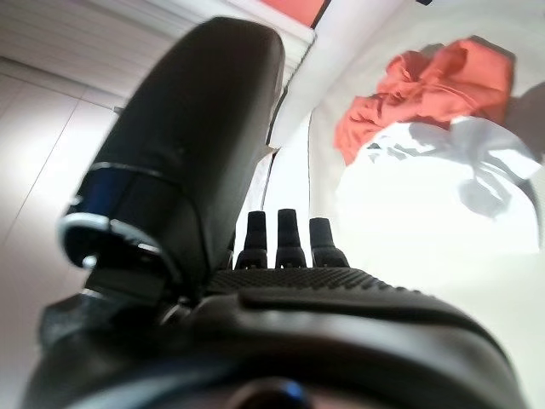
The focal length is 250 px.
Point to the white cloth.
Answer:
(442, 162)

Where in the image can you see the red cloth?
[426,85]

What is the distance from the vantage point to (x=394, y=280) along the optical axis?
0.381 m
